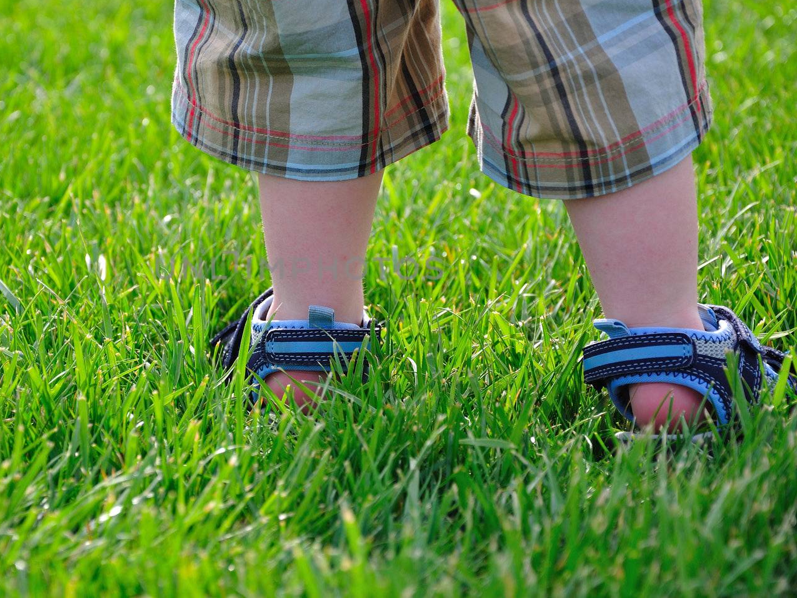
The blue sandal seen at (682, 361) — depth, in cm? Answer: 60.0 cm
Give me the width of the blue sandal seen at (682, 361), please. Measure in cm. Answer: 5.9 cm
